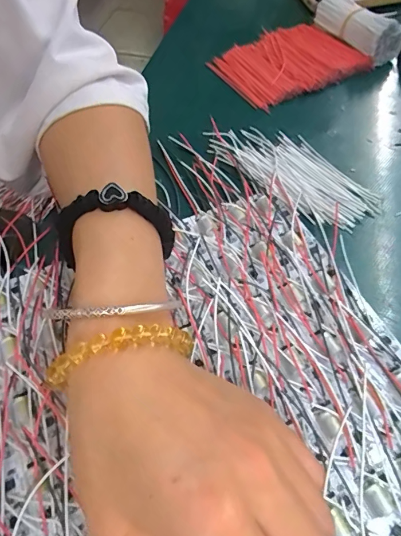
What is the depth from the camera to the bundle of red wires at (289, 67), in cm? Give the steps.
Opposite edges: (206, 65), (371, 62)
Actual size across the line of sight: about 15.9 cm
Size in the image = sqrt((371 - 206)^2 + (65 - 62)^2) = 165 px
Focal length: about 410 px
Depth = focal length * actual size / size in the image = 410 * 15.9 / 165 = 39.5 cm
